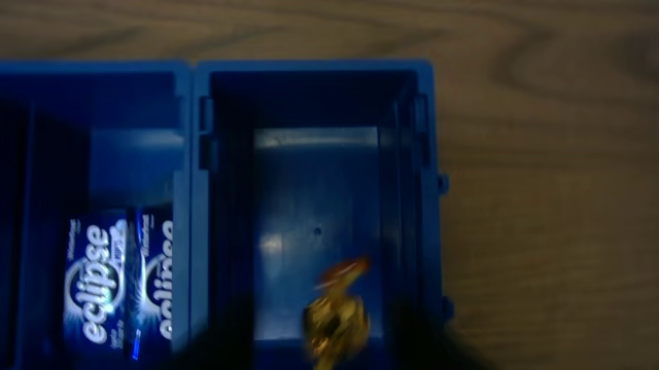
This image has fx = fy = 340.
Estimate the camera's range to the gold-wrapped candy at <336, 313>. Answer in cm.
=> 16.9 cm
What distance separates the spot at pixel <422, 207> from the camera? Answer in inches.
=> 5.3 in
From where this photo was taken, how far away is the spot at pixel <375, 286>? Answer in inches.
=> 8.2 in
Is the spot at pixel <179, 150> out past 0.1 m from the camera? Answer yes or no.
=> Yes
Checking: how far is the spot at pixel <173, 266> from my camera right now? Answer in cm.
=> 12.7 cm
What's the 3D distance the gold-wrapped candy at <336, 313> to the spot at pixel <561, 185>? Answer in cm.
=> 17.6 cm
